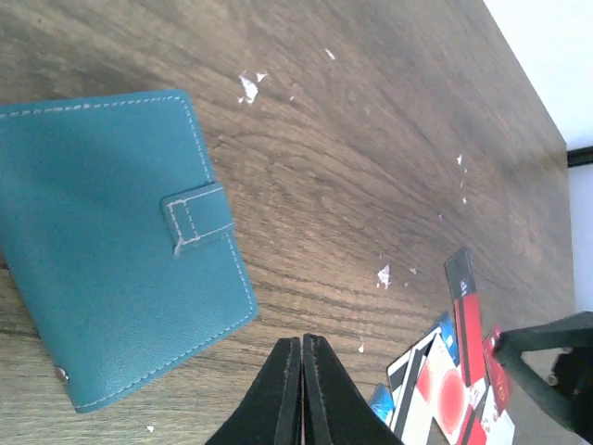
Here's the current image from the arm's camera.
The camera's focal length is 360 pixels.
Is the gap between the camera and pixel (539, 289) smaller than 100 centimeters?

Yes.

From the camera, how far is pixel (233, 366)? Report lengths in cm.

18.0 centimeters.

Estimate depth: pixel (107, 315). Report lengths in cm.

12.4 centimeters.

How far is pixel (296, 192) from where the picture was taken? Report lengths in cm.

22.3 centimeters.

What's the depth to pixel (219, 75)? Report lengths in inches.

7.6 inches.

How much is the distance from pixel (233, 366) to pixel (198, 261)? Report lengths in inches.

2.5 inches.

